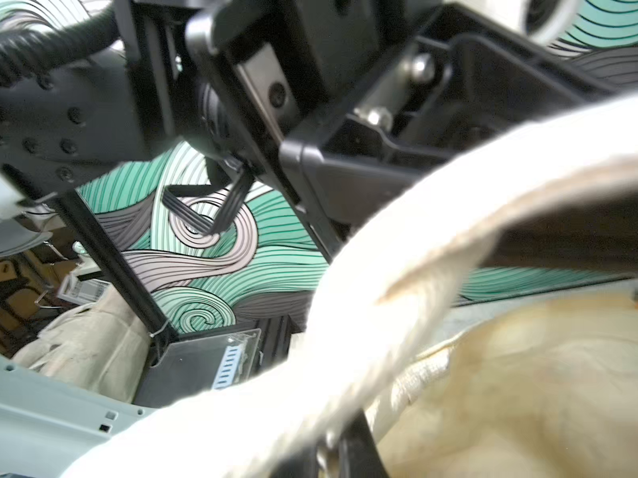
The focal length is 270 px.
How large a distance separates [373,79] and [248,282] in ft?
1.803

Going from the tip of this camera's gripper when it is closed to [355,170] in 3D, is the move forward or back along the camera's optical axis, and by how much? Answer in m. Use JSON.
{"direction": "back", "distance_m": 0.037}

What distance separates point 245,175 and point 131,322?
0.629m

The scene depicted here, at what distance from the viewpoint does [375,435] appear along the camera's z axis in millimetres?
164

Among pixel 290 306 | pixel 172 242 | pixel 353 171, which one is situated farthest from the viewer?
pixel 290 306

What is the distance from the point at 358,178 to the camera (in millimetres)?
59

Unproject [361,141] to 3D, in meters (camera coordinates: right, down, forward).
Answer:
(0.010, -0.022, 0.064)

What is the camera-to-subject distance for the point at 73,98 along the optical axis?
4.31 inches

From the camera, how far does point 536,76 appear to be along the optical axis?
0.060m

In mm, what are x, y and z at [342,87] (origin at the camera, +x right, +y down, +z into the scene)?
(7, -38, 72)

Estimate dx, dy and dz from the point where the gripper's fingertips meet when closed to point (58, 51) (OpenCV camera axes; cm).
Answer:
(-9.8, -11.4, 0.6)

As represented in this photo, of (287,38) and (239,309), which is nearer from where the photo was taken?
(287,38)

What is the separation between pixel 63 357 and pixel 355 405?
0.706 metres

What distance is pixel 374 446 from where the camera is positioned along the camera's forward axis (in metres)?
0.063

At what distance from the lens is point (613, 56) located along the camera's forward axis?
13.92 inches

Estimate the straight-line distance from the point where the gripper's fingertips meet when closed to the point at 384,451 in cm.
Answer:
10.7

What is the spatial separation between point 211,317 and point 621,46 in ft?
2.722

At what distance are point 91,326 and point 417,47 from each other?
70.8cm

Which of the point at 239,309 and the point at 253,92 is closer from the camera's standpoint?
the point at 253,92

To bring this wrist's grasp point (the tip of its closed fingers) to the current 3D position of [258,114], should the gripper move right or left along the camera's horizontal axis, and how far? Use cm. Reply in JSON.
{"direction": "left", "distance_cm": 1.8}

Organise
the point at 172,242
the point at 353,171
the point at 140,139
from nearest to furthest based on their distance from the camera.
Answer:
the point at 353,171 → the point at 140,139 → the point at 172,242

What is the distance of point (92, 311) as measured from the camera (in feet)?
1.873

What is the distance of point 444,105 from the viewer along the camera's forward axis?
0.241ft

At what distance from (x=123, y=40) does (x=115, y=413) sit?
29.9 centimetres

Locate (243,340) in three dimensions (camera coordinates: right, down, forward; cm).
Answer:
(-16.2, 20.6, 58.8)

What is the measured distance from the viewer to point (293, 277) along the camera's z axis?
0.567m

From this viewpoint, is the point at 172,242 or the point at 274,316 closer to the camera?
the point at 172,242
